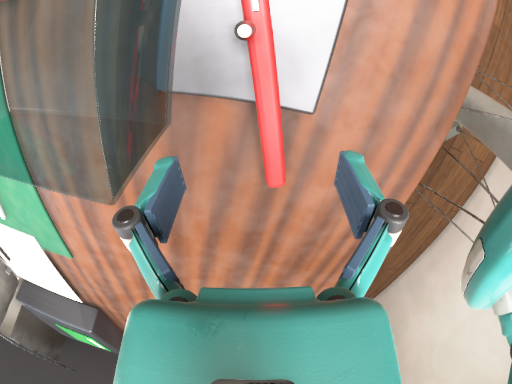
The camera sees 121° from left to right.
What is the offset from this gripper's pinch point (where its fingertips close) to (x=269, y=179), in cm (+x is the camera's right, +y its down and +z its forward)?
(1.3, -0.2, 12.3)

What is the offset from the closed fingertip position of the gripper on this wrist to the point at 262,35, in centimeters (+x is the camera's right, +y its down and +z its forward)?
(0.3, -11.2, 2.7)

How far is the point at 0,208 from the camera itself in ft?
1.02

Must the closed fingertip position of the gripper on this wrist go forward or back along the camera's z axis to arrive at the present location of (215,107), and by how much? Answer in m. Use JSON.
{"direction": "forward", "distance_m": 0.091}

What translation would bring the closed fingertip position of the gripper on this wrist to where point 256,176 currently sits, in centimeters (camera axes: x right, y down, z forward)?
(-0.1, -0.7, 14.7)

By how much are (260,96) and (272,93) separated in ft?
0.04

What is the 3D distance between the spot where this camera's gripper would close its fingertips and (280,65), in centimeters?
11.7

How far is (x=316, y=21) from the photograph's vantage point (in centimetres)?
16.5

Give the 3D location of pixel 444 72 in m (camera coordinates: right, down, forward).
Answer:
(0.207, -0.131, 0.185)

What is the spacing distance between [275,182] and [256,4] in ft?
0.58

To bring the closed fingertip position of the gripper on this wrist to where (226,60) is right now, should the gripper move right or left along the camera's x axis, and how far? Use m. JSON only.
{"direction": "left", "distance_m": 0.028}

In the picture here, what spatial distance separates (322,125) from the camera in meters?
0.24

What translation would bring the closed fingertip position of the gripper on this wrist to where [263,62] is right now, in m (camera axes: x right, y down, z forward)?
(0.004, -0.094, 0.042)

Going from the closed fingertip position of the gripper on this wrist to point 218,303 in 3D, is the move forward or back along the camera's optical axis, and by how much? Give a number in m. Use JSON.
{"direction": "back", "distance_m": 0.078}

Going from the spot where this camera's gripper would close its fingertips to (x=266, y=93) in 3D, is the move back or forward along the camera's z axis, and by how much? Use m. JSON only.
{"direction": "forward", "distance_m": 0.060}

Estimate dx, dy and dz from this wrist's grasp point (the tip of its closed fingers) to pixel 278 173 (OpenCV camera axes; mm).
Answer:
(22, -8, 117)

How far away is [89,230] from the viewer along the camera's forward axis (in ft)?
1.18

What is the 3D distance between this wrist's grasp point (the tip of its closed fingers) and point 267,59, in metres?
0.10

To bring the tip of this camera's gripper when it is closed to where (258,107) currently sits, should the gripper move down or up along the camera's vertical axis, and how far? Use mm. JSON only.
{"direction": "up", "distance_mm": 64}
